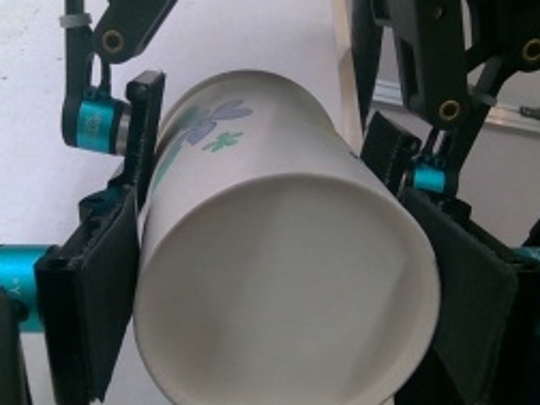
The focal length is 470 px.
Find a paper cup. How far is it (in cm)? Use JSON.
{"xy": [288, 290], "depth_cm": 7.8}
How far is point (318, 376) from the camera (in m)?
0.082
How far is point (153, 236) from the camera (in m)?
0.079
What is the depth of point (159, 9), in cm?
10.8
